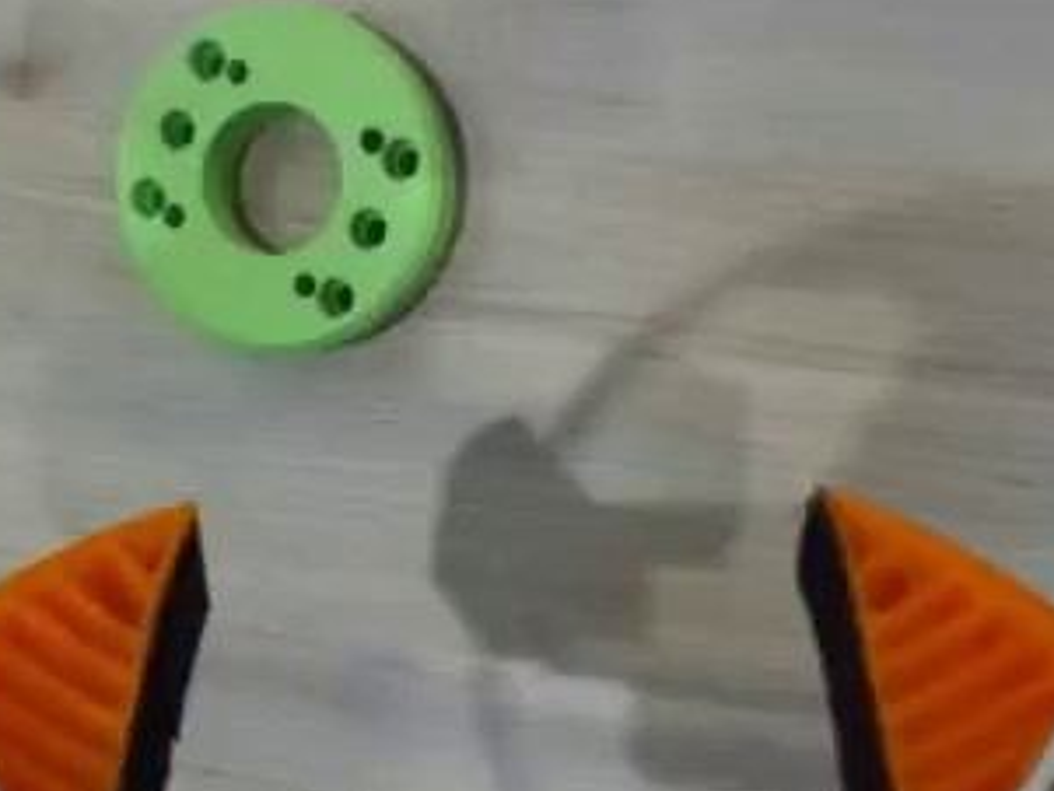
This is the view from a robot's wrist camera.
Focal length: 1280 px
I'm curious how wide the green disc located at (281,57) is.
8.9 centimetres
